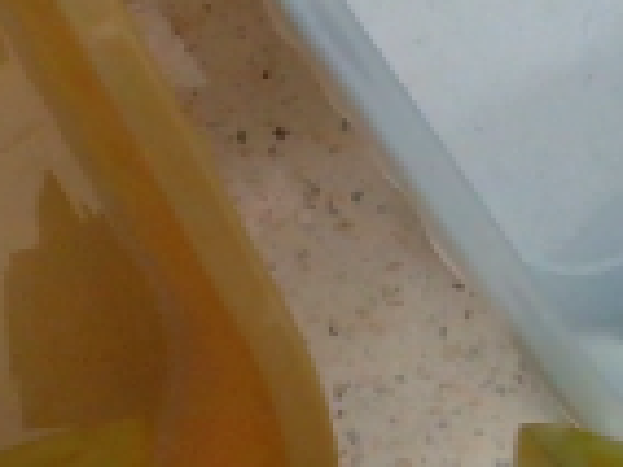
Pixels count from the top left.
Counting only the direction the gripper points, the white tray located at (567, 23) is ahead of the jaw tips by 7.7 centimeters.
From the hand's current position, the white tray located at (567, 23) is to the right.
